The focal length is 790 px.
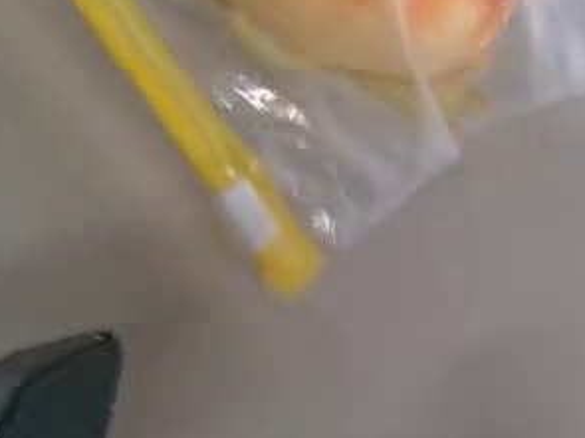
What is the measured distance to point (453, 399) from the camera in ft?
0.487

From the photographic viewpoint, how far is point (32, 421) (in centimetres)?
7.4

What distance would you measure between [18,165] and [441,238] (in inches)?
3.35

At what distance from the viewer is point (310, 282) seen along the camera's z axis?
0.484 feet

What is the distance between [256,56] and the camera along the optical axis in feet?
0.510

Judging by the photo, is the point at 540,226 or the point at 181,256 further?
the point at 540,226

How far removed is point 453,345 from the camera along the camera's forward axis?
6.08 inches

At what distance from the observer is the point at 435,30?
0.502 feet

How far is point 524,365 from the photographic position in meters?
0.158

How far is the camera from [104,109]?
146 millimetres

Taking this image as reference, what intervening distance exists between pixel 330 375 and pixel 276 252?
25 mm

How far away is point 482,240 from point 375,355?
4.2 centimetres

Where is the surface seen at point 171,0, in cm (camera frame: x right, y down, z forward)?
(-2.3, -4.2, 15.6)

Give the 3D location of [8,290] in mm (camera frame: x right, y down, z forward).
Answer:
(-44, 11, 123)

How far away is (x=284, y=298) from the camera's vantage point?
5.65 inches

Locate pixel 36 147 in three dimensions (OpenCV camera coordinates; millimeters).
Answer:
(-44, -12, 138)

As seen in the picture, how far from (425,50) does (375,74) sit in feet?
0.035

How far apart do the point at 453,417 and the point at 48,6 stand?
4.29 inches

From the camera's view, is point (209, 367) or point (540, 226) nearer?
point (209, 367)

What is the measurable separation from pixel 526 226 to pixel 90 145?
0.099 meters
